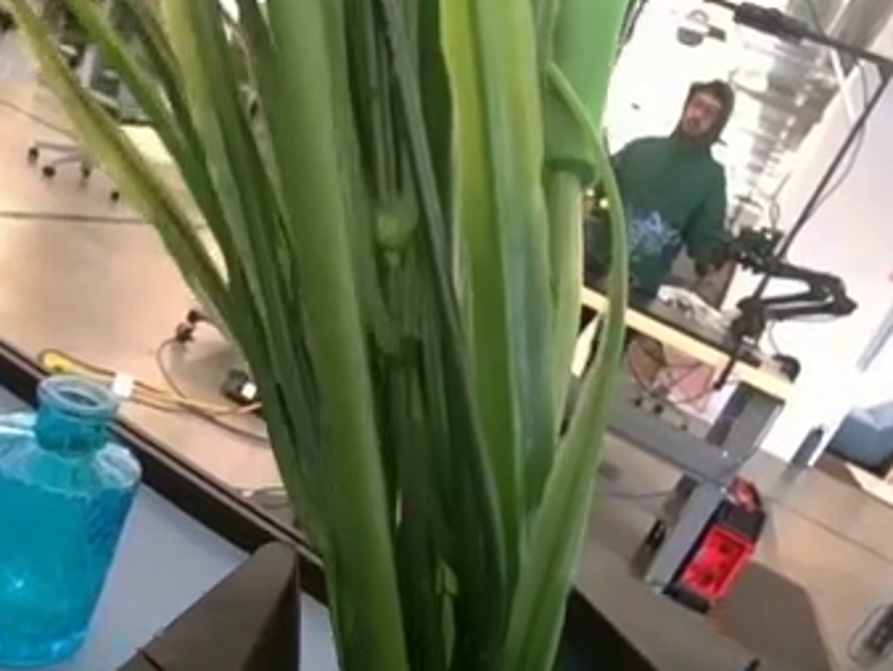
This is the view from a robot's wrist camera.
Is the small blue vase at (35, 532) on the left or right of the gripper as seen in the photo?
left
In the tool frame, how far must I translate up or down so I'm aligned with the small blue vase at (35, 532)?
down: 0.088 metres
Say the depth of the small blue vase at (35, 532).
0.316 metres
